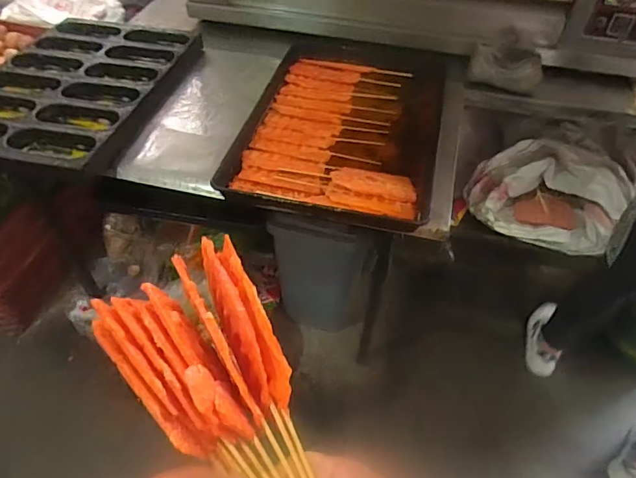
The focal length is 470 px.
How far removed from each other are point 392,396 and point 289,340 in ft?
1.173

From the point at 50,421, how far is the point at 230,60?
1.113m

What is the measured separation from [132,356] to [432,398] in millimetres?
1588

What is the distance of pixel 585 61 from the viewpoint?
1.276 m

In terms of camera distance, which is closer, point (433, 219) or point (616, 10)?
point (433, 219)

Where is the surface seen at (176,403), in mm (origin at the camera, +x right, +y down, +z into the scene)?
(-98, 114, 329)

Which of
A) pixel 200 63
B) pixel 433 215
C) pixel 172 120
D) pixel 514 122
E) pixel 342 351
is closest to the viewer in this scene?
pixel 433 215

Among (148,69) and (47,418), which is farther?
(47,418)

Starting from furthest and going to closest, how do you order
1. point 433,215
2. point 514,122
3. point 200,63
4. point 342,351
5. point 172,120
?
1. point 514,122
2. point 342,351
3. point 200,63
4. point 172,120
5. point 433,215

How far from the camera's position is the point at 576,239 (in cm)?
157.4

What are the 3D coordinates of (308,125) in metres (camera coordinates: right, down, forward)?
(-0.021, -0.250, 1.039)

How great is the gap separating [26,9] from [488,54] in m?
1.423

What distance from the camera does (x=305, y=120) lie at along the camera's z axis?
1.048 metres

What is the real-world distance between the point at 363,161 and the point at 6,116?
0.784m

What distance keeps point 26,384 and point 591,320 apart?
1694 millimetres

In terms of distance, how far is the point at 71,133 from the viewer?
0.986 meters

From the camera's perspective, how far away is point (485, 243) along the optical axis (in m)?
1.659

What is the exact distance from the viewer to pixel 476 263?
1692 millimetres

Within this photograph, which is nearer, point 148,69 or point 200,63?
point 148,69

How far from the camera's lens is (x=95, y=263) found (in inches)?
65.78

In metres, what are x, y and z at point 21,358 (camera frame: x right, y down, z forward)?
(-0.852, 0.344, 1.359)

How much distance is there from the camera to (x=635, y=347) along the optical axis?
137.7cm

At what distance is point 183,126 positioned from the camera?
1.079 meters
